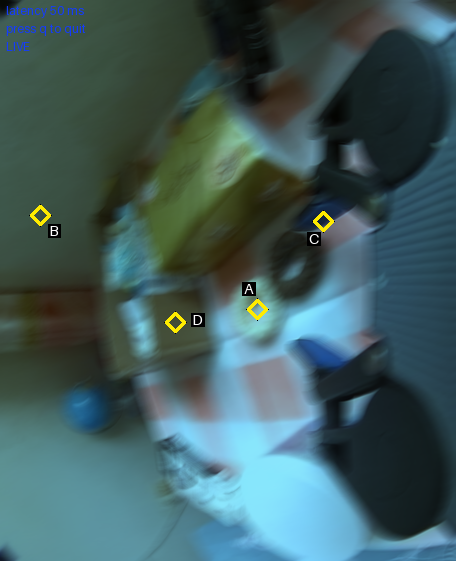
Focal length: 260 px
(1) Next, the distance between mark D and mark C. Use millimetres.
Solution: around 150 mm
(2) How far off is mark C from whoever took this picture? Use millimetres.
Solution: around 127 mm
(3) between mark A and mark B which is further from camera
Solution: mark B
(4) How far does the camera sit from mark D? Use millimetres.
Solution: around 221 mm
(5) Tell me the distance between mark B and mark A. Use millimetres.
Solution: around 486 mm
